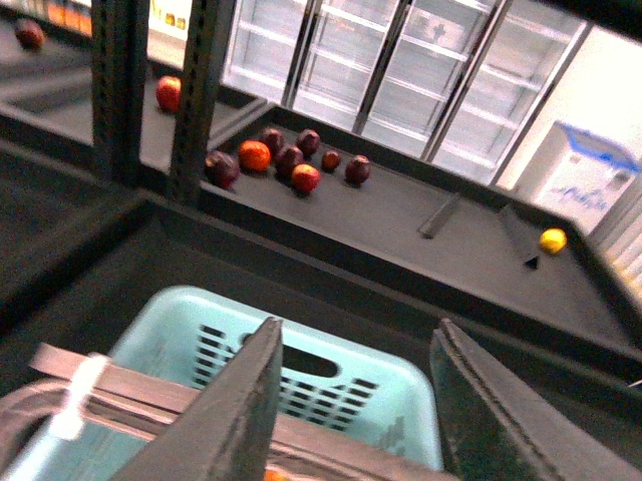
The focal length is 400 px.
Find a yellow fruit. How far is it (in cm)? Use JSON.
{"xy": [554, 237], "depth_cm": 131.3}
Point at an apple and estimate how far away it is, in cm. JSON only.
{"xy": [306, 177], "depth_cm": 110.6}
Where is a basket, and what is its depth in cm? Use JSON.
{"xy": [344, 386], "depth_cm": 44.3}
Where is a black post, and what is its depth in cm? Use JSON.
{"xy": [118, 20], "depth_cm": 62.2}
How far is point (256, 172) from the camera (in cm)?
117.0
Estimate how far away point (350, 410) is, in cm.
45.6
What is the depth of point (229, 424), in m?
0.065
